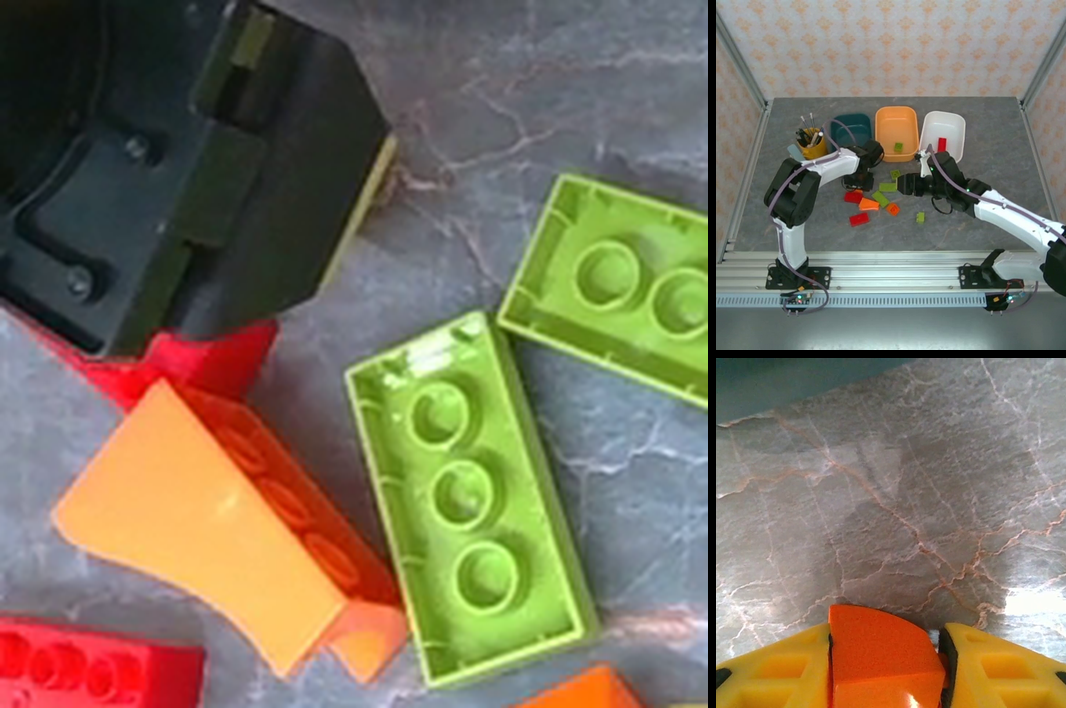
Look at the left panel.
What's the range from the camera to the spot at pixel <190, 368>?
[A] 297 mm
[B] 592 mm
A

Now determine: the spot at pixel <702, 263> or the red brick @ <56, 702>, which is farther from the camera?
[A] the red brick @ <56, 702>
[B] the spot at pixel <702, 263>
A

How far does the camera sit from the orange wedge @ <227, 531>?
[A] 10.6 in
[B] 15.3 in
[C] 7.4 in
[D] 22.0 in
A

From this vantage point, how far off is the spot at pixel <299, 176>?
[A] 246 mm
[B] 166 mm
A

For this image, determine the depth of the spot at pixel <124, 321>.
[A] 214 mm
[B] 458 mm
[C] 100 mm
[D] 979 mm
A

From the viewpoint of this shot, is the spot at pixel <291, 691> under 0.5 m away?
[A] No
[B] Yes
B

